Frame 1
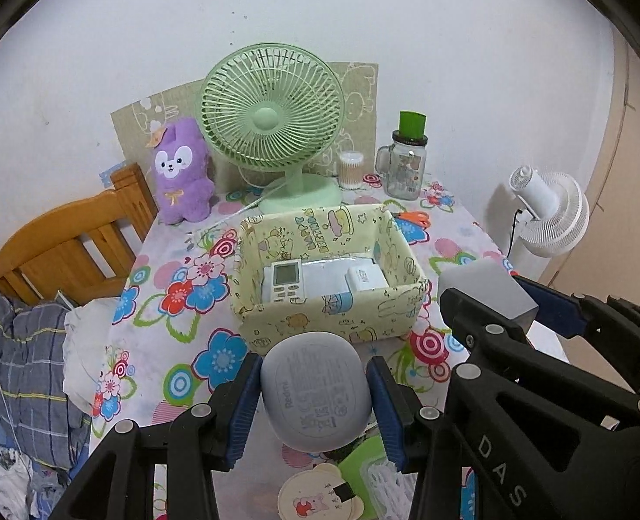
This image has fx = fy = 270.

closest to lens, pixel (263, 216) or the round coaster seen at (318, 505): the round coaster seen at (318, 505)
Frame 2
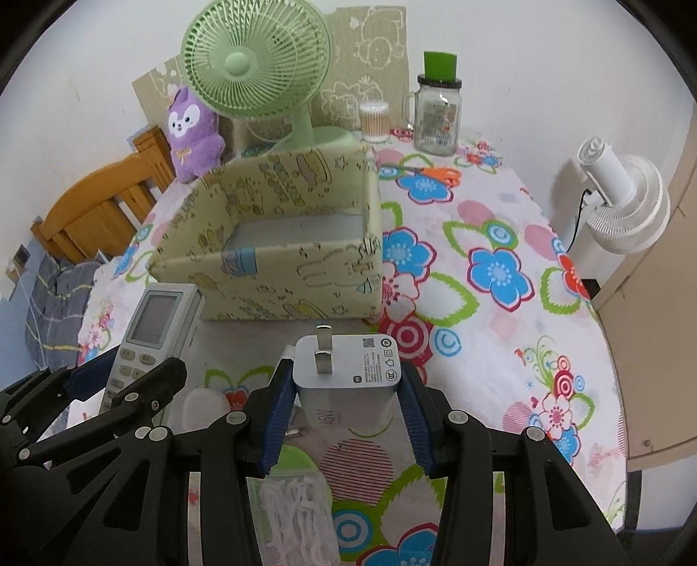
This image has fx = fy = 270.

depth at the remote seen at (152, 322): 13.3 cm
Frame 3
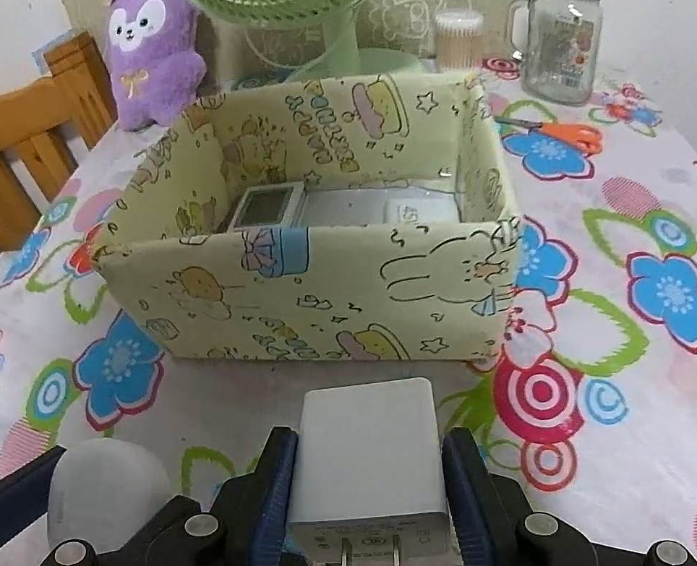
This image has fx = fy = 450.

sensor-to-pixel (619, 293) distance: 24.6 cm
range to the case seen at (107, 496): 11.0 cm
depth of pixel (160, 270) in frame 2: 18.0 cm
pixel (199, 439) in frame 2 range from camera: 6.7 cm
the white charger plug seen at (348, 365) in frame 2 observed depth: 11.2 cm
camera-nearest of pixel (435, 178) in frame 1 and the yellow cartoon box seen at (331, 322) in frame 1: the yellow cartoon box seen at (331, 322) in frame 1
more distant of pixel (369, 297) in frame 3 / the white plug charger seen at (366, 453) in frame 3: pixel (369, 297) in frame 3
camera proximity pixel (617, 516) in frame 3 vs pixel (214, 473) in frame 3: pixel (617, 516) in frame 3
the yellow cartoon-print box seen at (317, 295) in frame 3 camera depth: 19.2 cm
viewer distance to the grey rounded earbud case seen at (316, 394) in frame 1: 9.5 cm
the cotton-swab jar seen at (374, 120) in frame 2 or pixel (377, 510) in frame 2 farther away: the cotton-swab jar seen at (374, 120) in frame 2
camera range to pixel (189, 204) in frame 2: 23.8 cm
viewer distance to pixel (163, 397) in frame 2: 10.1 cm
